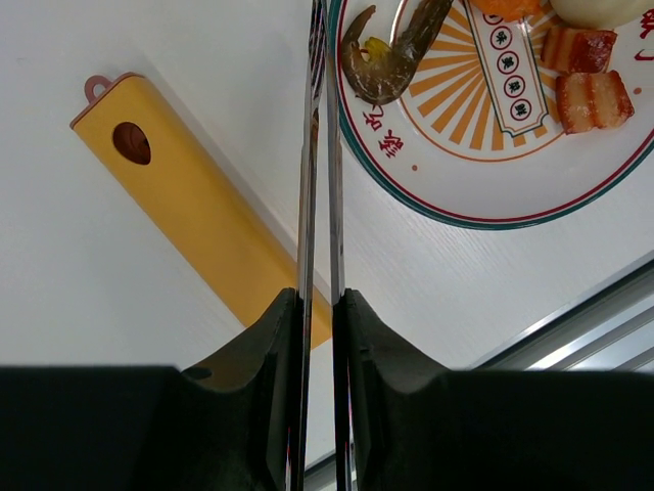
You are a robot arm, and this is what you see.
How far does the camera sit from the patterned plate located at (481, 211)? Maybe 9.6 inches.
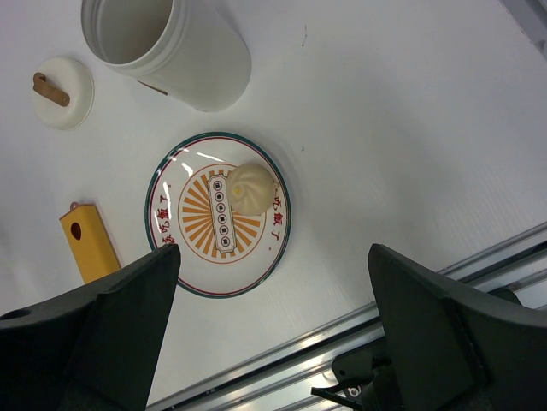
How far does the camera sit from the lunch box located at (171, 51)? Maybe 11.4 inches.
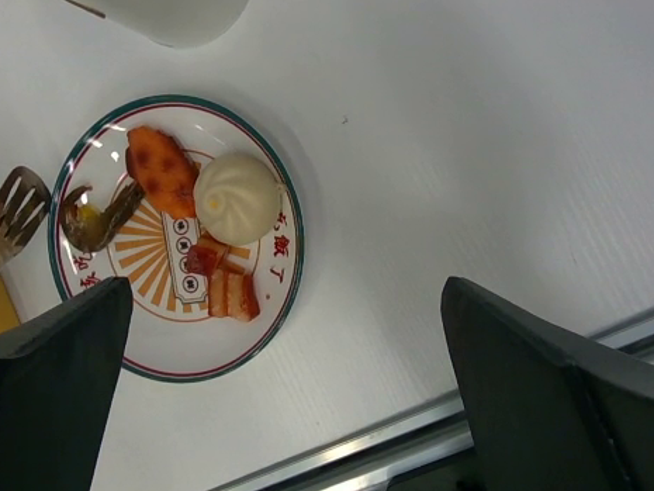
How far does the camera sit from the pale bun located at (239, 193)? Maybe 13.2 inches.
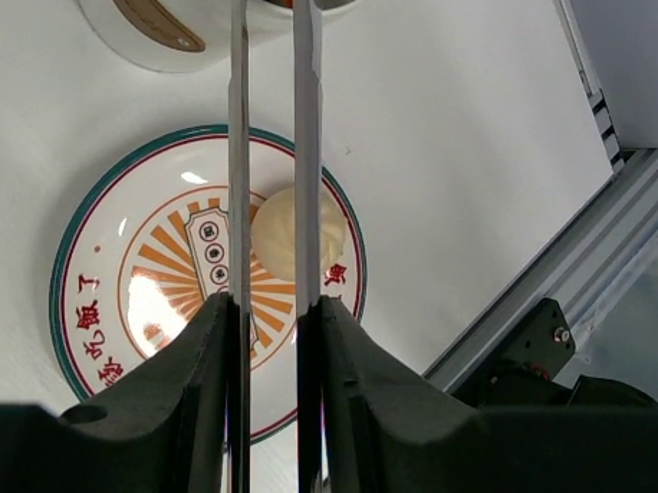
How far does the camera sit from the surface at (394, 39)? Maybe 15.6 inches.
